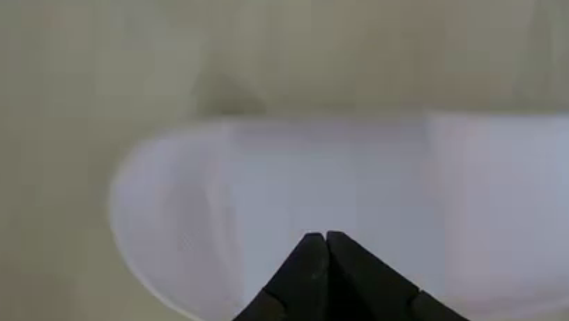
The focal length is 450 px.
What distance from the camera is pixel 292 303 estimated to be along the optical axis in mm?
68

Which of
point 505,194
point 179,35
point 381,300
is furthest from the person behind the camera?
point 179,35

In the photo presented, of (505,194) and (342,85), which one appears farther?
(342,85)

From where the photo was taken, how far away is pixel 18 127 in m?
0.201

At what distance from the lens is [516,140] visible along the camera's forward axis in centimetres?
17.4

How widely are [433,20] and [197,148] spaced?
0.115 metres

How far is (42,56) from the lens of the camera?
198mm

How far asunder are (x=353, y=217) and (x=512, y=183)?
63mm

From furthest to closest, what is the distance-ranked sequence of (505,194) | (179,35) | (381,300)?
1. (179,35)
2. (505,194)
3. (381,300)

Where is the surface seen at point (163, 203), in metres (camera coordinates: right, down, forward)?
(-0.048, 0.017, 0.176)

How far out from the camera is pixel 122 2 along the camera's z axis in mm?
196

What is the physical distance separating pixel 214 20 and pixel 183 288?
0.114m

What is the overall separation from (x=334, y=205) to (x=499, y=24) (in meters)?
0.106

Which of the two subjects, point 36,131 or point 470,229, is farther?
point 36,131

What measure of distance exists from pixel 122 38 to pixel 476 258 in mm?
174

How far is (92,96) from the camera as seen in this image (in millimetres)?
200

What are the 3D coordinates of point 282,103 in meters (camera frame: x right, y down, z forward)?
(-0.001, -0.025, 0.201)

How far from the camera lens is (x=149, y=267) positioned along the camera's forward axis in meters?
0.178

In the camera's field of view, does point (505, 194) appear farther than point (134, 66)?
No

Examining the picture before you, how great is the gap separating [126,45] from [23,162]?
72 millimetres

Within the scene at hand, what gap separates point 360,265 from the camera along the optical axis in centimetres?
8.4

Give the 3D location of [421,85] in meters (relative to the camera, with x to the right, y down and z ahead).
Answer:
(0.060, -0.033, 0.200)

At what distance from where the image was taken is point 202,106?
0.201 metres
